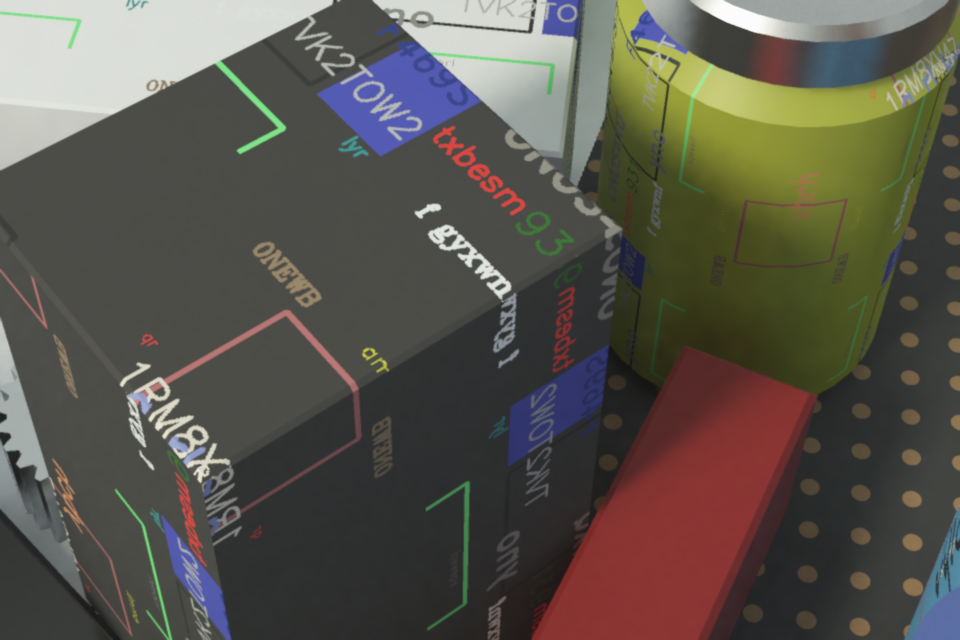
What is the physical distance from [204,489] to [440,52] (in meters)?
0.144

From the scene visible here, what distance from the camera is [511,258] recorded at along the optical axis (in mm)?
263

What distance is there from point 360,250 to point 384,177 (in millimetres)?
15

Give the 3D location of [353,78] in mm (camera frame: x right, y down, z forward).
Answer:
(-20, -38, 286)

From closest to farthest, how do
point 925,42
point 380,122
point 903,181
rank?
point 380,122
point 925,42
point 903,181

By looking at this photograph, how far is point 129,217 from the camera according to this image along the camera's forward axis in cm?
26.7

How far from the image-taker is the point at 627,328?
390 mm

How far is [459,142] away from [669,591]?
0.094 metres

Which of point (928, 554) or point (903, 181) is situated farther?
point (928, 554)

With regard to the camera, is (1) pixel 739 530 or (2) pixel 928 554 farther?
(2) pixel 928 554

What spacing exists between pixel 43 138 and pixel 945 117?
0.224 m

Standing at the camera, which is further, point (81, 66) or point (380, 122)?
point (81, 66)

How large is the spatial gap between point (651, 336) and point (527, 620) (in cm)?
7.2

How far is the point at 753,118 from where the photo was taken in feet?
1.066

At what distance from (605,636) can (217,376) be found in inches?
3.91

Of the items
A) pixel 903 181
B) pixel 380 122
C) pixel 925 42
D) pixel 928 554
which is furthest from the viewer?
pixel 928 554

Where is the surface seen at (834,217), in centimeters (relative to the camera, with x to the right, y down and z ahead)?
(6.7, -1.9, 34.5)

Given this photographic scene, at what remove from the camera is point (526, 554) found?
0.323m

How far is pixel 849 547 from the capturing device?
0.378 meters

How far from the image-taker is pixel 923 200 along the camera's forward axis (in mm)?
438

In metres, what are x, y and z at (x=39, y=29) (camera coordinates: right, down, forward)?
(-0.087, -0.058, 0.363)

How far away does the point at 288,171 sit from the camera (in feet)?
0.896

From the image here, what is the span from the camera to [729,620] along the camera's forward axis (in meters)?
0.347
